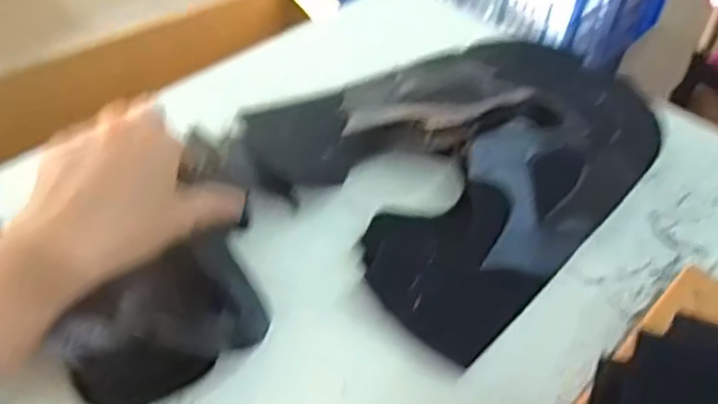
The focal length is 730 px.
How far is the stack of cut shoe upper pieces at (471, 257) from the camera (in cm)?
57.3
